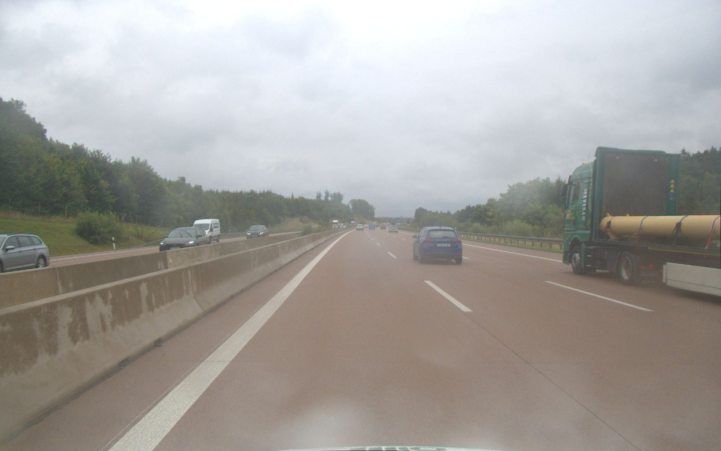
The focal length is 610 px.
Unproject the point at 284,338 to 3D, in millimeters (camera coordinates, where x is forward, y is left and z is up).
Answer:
(8225, 1119, -1504)

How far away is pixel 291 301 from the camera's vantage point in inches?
478

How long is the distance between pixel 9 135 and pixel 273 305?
61.7 meters

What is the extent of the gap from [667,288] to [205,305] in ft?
36.1

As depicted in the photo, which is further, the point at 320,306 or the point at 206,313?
the point at 320,306

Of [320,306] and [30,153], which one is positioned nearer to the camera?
[320,306]

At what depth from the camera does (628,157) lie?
1749cm

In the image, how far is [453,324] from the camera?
952 centimetres

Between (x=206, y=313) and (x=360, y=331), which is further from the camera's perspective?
(x=206, y=313)

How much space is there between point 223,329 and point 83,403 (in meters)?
3.73

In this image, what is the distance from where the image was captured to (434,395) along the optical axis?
18.3 ft

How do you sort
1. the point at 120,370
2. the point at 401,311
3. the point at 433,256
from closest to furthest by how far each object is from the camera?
the point at 120,370 < the point at 401,311 < the point at 433,256

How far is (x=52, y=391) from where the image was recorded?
16.2 feet

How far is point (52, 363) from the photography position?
17.0 ft

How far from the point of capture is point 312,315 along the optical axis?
411 inches

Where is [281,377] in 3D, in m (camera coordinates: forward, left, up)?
(6.15, 0.87, -1.51)

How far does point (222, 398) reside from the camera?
544cm

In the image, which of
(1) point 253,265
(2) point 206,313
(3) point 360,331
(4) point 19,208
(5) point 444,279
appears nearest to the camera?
(3) point 360,331

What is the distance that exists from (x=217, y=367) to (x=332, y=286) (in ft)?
28.9

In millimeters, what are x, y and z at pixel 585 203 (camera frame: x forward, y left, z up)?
(19607, -7078, 560)

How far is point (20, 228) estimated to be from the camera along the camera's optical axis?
51.6m

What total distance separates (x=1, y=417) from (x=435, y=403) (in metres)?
3.35

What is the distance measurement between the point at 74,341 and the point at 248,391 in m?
1.68
